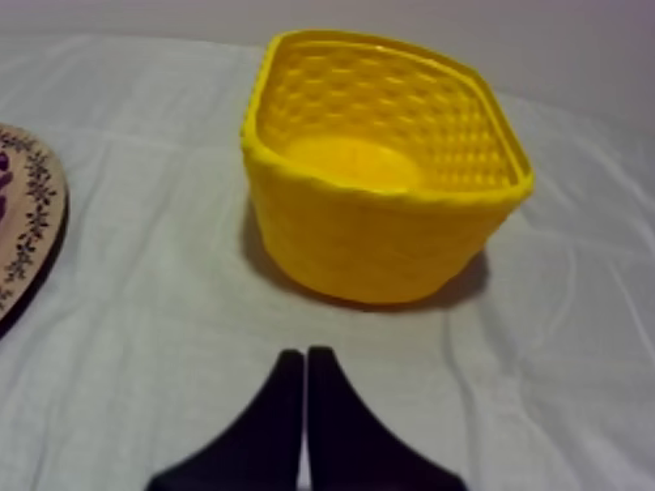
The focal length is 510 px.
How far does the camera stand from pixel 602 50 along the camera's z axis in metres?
0.611

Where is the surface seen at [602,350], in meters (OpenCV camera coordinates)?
(0.216, 0.083, 0.352)

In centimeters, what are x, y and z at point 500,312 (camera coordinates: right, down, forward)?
(12.9, 5.0, 36.4)

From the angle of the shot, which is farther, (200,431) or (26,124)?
(26,124)

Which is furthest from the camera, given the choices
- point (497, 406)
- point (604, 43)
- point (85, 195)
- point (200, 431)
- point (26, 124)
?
point (604, 43)

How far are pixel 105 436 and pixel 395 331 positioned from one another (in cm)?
19.6

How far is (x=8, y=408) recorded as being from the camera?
24.2cm

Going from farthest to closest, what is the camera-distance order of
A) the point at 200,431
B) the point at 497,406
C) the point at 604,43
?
the point at 604,43, the point at 497,406, the point at 200,431

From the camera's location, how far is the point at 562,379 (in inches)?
12.92

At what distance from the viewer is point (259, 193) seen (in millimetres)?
293

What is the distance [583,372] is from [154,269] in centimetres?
31.8

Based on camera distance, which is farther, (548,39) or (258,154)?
(548,39)

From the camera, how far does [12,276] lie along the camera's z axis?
29.2 centimetres

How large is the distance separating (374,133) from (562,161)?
247mm

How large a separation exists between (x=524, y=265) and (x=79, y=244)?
0.354 metres

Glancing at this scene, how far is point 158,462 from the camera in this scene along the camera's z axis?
0.244 m

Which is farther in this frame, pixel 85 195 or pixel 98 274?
pixel 85 195

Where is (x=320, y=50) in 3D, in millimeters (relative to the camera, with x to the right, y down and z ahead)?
(-6, -168, 414)

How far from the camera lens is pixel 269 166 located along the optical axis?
0.267 metres

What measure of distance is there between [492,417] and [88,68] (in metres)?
0.543

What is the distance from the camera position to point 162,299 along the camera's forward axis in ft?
1.047

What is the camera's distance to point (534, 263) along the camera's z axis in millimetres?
411
